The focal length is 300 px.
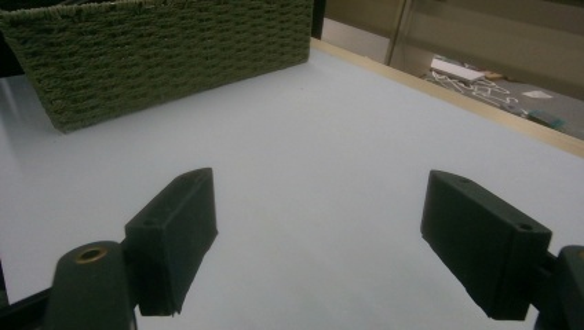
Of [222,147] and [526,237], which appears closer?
[526,237]

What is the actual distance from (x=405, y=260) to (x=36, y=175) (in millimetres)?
329

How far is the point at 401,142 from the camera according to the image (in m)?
0.35

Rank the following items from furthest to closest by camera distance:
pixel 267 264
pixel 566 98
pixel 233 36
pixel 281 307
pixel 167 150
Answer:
pixel 566 98
pixel 233 36
pixel 167 150
pixel 267 264
pixel 281 307

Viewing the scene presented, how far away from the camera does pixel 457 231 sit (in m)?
0.09

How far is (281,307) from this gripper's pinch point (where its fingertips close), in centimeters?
11.8

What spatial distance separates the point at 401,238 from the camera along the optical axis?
0.789ft

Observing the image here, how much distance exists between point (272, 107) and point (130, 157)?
17.7 centimetres

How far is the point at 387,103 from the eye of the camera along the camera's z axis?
0.42m

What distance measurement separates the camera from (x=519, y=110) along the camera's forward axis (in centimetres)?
182.8

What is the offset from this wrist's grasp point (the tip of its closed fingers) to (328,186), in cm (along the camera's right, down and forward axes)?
(2.6, 1.4, 17.0)

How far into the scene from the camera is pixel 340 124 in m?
0.37

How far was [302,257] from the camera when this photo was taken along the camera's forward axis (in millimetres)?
222

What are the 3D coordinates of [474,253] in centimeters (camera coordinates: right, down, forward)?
(4.8, 2.4, 7.9)

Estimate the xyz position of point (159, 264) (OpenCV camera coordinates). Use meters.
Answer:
(-0.030, 0.023, 0.068)

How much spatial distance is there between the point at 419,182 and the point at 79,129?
0.37 metres

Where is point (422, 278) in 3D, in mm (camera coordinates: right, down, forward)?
(94, 82, 214)

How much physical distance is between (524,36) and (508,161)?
135.9 cm

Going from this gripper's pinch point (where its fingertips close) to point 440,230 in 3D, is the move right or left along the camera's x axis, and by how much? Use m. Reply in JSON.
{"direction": "right", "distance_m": 0.037}

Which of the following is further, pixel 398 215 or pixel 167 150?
pixel 167 150

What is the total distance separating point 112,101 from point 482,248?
14.83 inches

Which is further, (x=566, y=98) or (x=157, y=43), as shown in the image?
(x=566, y=98)

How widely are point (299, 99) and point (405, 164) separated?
17.0 cm

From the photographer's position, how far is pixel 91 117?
333mm

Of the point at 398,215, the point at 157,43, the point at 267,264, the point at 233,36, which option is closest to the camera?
the point at 267,264

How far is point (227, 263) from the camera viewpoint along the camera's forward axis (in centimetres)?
21.5

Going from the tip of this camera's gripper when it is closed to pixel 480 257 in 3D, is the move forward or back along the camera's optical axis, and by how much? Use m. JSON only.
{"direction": "back", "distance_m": 0.036}
